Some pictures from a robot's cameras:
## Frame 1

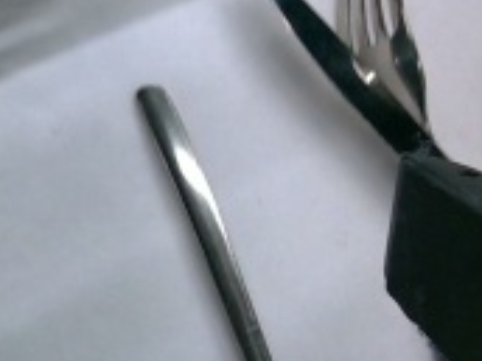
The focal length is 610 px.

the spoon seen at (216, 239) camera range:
17 centimeters
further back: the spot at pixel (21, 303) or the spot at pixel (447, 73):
The spot at pixel (447, 73)
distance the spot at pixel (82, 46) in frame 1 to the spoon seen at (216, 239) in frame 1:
7 centimeters
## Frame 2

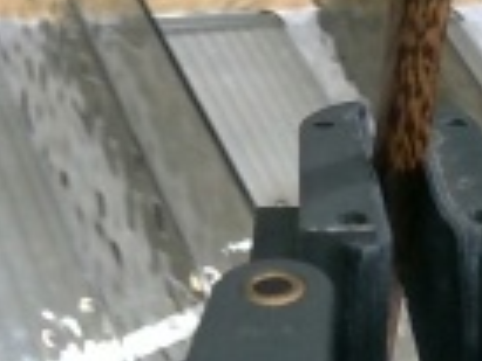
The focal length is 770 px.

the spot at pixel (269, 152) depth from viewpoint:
41 centimeters
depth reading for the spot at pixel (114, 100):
29 centimeters
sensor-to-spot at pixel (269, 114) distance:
42 centimeters
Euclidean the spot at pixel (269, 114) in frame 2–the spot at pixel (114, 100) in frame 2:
15 centimeters
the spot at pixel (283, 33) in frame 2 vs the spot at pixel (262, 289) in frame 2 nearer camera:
The spot at pixel (262, 289) in frame 2
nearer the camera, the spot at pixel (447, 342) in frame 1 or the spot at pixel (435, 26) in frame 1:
The spot at pixel (447, 342) in frame 1
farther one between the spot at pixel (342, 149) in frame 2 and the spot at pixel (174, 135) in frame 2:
The spot at pixel (174, 135) in frame 2
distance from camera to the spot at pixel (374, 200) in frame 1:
19 centimeters
